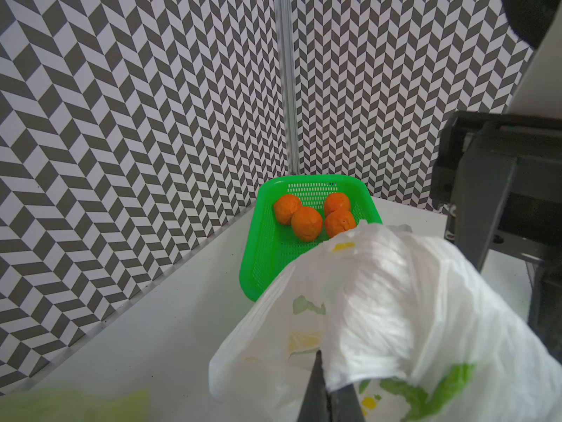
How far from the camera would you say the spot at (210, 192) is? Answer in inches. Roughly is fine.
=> It's roughly 24 in from the lens.
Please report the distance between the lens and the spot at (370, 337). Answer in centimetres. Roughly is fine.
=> Roughly 7 cm from the viewpoint.
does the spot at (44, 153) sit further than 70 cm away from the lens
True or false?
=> False
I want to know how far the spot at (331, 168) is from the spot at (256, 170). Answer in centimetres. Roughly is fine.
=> roughly 26 cm
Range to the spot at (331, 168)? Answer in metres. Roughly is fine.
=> It's roughly 0.81 m from the lens.
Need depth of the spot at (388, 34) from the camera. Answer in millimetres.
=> It's 544 mm away.
